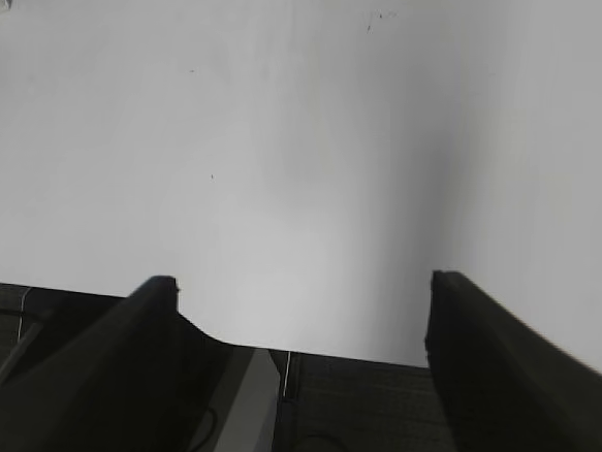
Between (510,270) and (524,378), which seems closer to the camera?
(524,378)

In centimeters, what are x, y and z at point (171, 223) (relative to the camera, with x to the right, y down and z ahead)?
(-8.8, -0.2, 34.9)

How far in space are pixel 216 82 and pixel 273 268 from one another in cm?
13.2

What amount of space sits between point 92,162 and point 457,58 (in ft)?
0.83

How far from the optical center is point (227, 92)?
0.34 metres

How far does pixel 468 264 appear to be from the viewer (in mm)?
342

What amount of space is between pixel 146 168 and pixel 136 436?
270 mm

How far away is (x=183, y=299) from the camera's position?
35.6 cm

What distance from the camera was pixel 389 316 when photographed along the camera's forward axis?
0.35 m

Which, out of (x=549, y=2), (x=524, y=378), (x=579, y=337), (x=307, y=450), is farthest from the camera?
(x=307, y=450)

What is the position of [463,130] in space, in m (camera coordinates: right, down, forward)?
(0.107, -0.063, 0.330)

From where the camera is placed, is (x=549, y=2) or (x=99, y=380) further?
(x=549, y=2)

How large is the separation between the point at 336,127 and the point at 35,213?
21.4 cm

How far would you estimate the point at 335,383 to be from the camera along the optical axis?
1116 millimetres

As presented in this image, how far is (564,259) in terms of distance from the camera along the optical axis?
0.34m

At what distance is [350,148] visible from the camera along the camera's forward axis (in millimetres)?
336

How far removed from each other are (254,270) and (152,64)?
154 millimetres

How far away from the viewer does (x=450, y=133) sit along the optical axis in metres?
0.33

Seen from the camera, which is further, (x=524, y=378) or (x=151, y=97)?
(x=151, y=97)

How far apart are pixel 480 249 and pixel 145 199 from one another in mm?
230

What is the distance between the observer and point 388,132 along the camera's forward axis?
33.4 centimetres

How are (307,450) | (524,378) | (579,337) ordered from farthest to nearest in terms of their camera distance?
(307,450) > (579,337) > (524,378)

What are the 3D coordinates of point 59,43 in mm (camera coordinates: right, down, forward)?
(-161, -121, 338)
